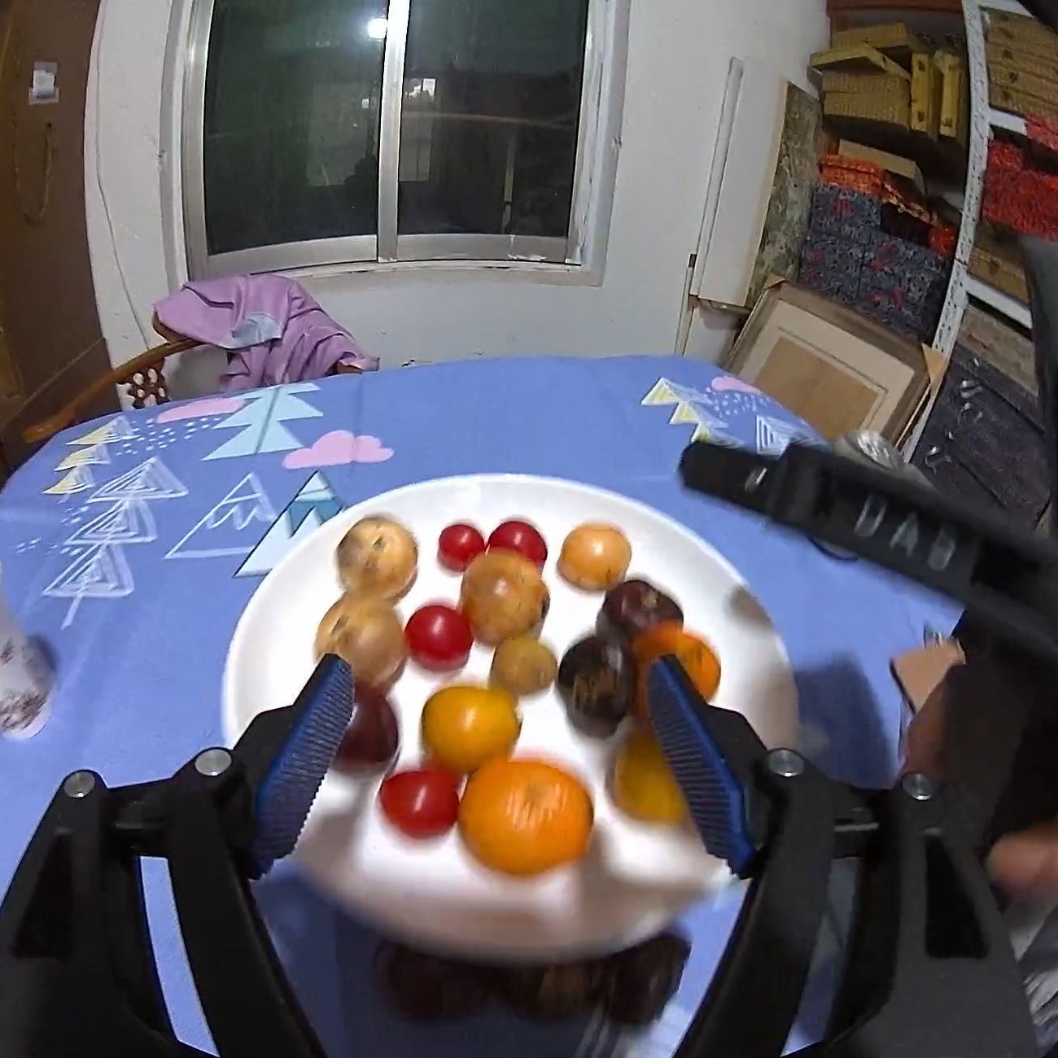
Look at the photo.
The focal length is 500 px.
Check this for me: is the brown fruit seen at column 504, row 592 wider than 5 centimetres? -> nope
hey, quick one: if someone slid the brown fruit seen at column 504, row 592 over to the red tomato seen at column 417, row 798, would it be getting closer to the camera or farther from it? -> closer
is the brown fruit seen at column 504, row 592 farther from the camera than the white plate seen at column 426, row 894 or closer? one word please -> farther
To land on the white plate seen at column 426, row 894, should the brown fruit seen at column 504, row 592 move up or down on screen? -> down
